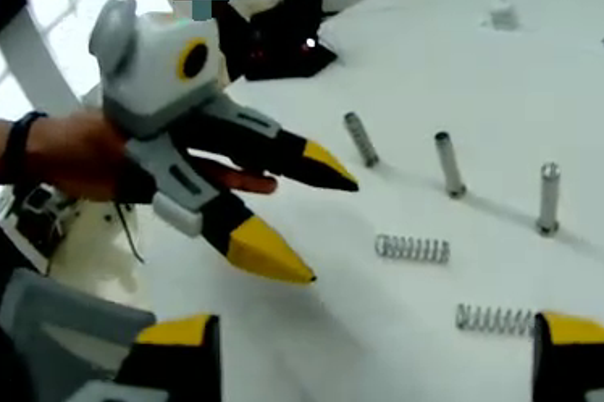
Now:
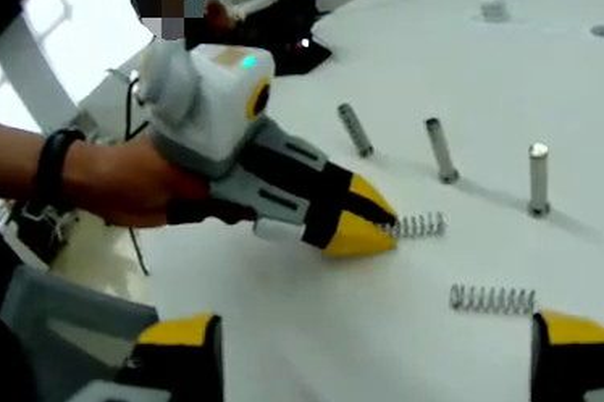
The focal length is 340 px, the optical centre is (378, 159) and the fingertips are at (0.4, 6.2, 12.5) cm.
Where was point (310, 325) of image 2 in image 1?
[311, 333]
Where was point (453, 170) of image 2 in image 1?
[461, 185]
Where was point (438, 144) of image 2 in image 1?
[447, 158]
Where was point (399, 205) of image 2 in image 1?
[404, 219]
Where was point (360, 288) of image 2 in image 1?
[365, 302]
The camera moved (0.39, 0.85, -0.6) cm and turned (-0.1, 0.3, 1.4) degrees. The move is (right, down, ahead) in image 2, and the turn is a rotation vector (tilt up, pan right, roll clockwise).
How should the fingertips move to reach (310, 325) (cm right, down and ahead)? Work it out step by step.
In image 1: (311, 333)
Lens distortion: too large to triangulate
Depth by eye ~ 21.4 cm
Right of the camera ~ -4.7 cm
Down from the camera ~ 11.6 cm
Offset = (right, down, depth) - fingertips = (-4.7, 11.6, 21.4) - (0.4, 6.2, 12.5) = (-5.1, 5.4, 8.9) cm
Is that point where the fingertips would close? no
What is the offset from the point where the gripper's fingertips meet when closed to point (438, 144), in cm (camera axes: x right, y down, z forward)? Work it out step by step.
In image 1: (447, 158)
Lens distortion: small
Without the rotation = (447, 158) rotated by (0.1, -0.3, -1.4) degrees = (445, 156)
Parallax in y = 156 - 144 = 12 px
Pixels from centre = 156 - 159 = -3 px
Depth = (focal length * move down - pixels from centre * move ahead) / parallax = (340 * 0.85 - (-3) * (-0.6)) / 12 = (289 - 1.8) / 12 = 287.2 / 12 = 23.9 cm
Right of the camera = (x - centre x) * depth / focal length = (438 - 378) * 23.9 / 340 = 4.2 cm
Down from the camera = (y - centre y) * depth / focal length = (144 - 159) * 23.9 / 340 = -1.1 cm
Offset = (right, down, depth) - fingertips = (4.2, -1.1, 23.9) - (0.4, 6.2, 12.5) = (3.8, -7.3, 11.4) cm
Is that point where the fingertips would close? no
